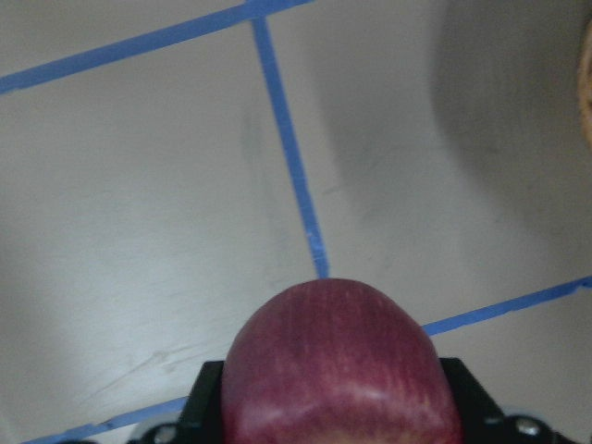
**Question:** I'd like the distance from the camera to the spot at x=443, y=187. Reply in plain English.
**Answer:** Estimated at 29.5 centimeters.

**Question:** Which is the more faraway one, the spot at x=352, y=366 or the spot at x=218, y=84? Reply in plain English.
**Answer:** The spot at x=218, y=84 is further.

**Question:** How far is the spot at x=429, y=111 from where the picture was taken? Reply in plain English.
**Answer:** Estimated at 28.3 centimeters.

**Question:** Camera-to-spot at x=37, y=281 range? Reply in plain English.
**Answer:** Maybe 28.4 centimeters.

**Question:** Find the distance between the spot at x=439, y=41 and the camera. Reply in plain English.
**Answer:** Its depth is about 27.3 centimeters.

**Question:** What distance separates the spot at x=240, y=169 from the camera? Reply in plain English.
**Answer:** Somewhere near 28.0 centimeters.

